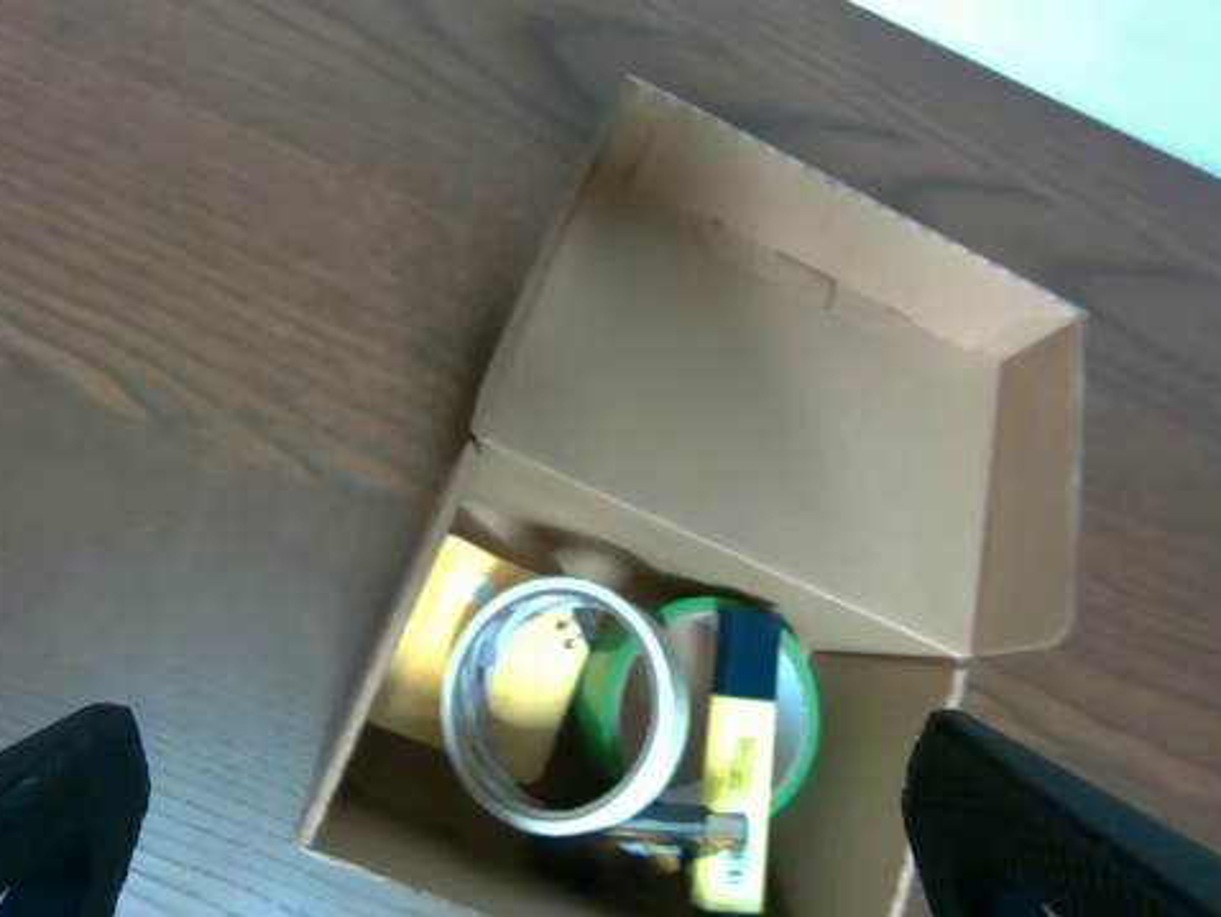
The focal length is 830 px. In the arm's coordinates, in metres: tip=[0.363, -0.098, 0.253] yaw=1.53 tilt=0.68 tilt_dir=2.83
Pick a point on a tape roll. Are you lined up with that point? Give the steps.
Tape roll: pixel (670, 706)
Going straight down, the gripper lands at: (383, 658)
Offset right in the image ≈ 0.086 m
Offset up in the image ≈ -0.012 m
Image right, in the arm's axes = (cos(yaw), sin(yaw)) = (cos(1.53), sin(1.53)) = (0.041, 0.999)
Image up, in the arm's axes = (-sin(yaw), cos(yaw)) = (-0.999, 0.041)
Move = offset right * image right + offset up * image up = 0.086 * (0.041, 0.999) + (-0.012) * (-0.999, 0.041) = (0.016, 0.085) m
New position = tip + move = (0.363, -0.098) + (0.016, 0.085) = (0.379, -0.013) m
Length of the move = sqrt(0.016^2 + 0.085^2) = 0.086 m
Lined up (within 0.02 m)? 0.086 >= 0.02, so no
